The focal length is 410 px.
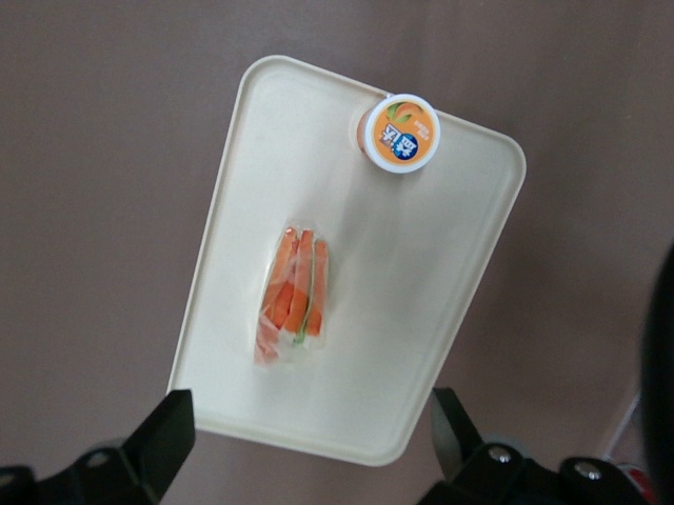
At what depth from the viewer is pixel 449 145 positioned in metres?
0.368

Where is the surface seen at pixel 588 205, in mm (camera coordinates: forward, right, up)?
(394, 242, 47)

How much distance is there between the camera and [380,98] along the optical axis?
35.2 centimetres

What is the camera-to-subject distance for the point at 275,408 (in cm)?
43.8

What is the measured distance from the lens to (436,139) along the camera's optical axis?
28.5 centimetres

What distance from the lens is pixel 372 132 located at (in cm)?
28.0

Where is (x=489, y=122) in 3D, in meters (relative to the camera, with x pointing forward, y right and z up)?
(0.366, 0.134, 0.118)

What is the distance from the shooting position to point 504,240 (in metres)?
0.399

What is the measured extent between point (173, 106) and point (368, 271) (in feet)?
0.752

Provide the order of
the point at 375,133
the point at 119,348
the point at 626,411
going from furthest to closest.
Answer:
the point at 626,411, the point at 119,348, the point at 375,133

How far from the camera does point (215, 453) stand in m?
0.451

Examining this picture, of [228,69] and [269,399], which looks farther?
[269,399]

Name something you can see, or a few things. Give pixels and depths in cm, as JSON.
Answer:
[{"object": "cup", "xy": [398, 132], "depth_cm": 28.1}, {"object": "tray", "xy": [442, 316], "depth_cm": 41.8}]

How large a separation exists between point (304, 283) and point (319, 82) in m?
0.174

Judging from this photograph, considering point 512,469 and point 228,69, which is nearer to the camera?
point 512,469

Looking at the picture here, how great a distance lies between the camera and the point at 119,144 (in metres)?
0.351

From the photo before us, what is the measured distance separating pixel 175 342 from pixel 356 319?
0.185m

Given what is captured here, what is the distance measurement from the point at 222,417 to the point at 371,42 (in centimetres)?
39.9
